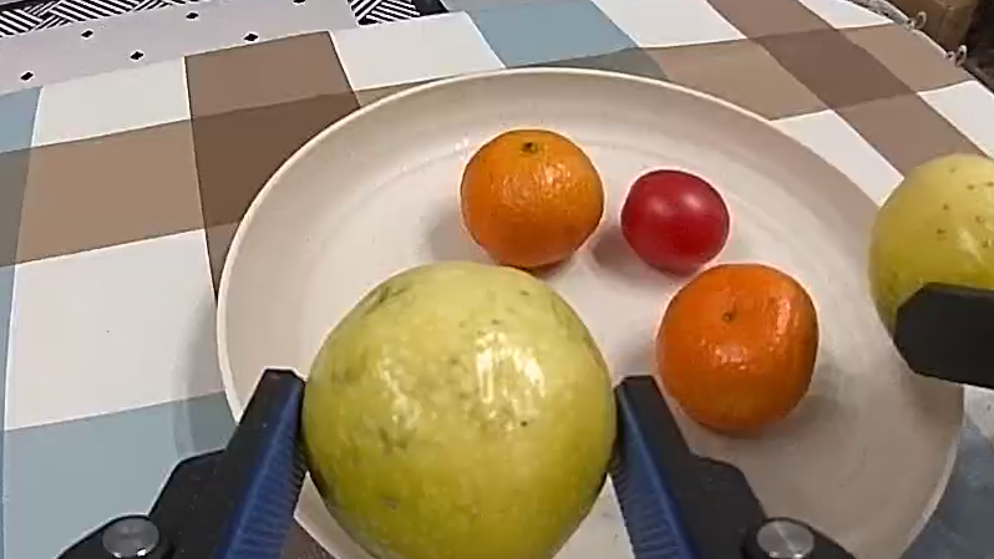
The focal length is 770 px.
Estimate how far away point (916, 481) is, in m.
0.149
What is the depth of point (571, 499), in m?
0.099
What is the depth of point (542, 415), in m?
0.098
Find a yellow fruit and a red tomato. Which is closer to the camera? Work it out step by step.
Yellow fruit: at (967, 223), depth ≈ 13.2 cm
Red tomato: at (676, 217), depth ≈ 21.1 cm
Comparison: 13.2 < 21.1
Closer: yellow fruit
